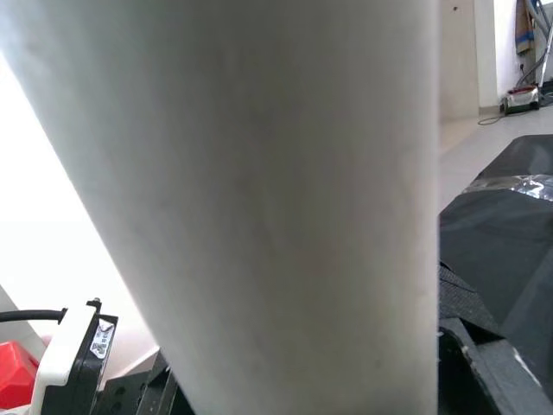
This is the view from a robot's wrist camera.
camera depth of the white leg seen at (285, 207) (inches) ... 1.8
depth gap the spot at pixel (510, 149) vs the spot at pixel (89, 349) (inches) ... 19.4
the spot at pixel (161, 303)–the spot at pixel (145, 256) distance (inches) ... 0.4
measured distance the spot at pixel (89, 349) to the white leg seen at (285, 207) (inches) ... 6.0
